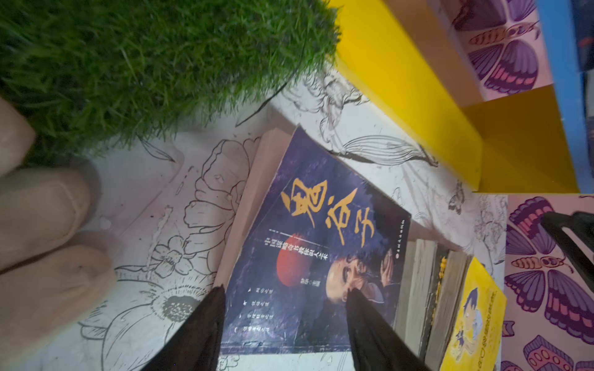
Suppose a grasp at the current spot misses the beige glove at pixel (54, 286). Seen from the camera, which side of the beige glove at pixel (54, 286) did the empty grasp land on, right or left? Right
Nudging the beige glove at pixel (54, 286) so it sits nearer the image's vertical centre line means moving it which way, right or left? Right
